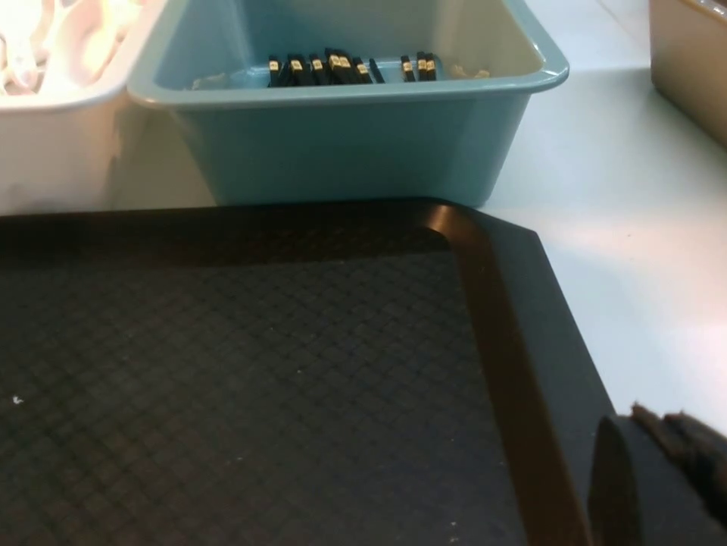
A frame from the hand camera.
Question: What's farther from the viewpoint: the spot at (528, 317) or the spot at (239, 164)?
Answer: Probably the spot at (239, 164).

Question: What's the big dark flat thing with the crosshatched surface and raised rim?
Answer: A black serving tray

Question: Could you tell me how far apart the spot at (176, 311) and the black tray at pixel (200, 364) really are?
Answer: That's roughly 4.4 cm.

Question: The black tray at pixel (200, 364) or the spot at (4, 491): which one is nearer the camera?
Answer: I'd say the spot at (4, 491).

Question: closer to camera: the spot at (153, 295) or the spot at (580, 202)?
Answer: Should be the spot at (153, 295).

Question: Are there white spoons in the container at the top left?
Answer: Yes, there are white spoons in it.

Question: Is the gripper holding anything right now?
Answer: No, the visible gripper fingers don't appear to be holding anything.

